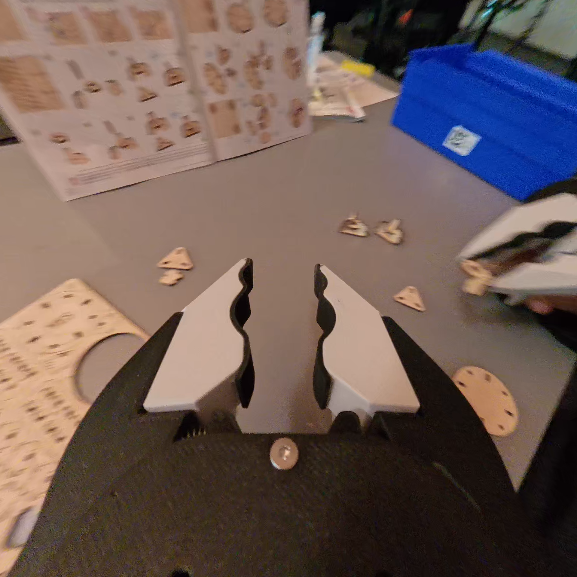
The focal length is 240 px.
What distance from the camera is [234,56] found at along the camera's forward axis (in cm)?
28.8

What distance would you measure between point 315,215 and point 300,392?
20.8cm

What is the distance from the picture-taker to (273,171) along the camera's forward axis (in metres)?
0.34

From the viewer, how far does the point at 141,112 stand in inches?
10.38

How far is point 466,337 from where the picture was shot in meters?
0.24

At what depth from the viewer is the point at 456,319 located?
24.7 centimetres

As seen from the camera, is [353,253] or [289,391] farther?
[353,253]

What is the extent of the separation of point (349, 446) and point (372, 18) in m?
3.02

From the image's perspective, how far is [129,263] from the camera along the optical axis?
0.759ft

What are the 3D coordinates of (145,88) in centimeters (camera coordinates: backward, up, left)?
(-25.6, 21.1, 15.2)

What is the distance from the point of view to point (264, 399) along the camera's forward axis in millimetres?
185

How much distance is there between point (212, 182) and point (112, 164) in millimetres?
106

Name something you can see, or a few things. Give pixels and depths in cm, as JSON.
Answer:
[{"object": "small wooden triangle", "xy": [176, 259], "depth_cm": 23.6}, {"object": "perforated wooden sheet", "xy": [47, 359], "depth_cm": 17.6}, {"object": "grey table", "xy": [281, 193], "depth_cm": 31.6}]

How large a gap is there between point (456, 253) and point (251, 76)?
342 mm

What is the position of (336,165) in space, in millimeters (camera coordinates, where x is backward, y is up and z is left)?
(-368, 188, -73)

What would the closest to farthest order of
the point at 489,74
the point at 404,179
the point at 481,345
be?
the point at 481,345 < the point at 404,179 < the point at 489,74

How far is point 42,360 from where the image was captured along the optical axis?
0.575ft

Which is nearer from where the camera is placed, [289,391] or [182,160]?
[289,391]
